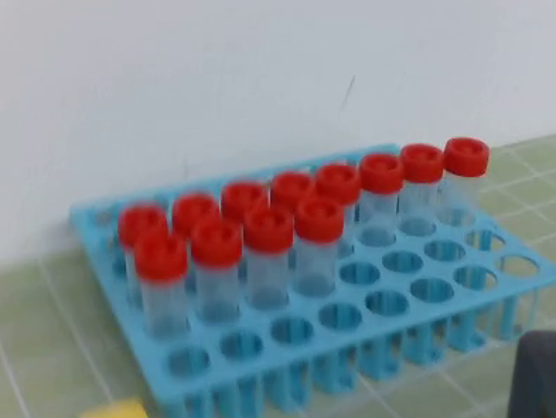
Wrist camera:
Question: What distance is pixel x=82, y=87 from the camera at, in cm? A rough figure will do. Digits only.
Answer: 64

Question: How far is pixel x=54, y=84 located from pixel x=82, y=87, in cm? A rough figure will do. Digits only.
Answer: 2

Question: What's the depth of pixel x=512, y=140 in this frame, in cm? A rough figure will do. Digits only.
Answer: 88

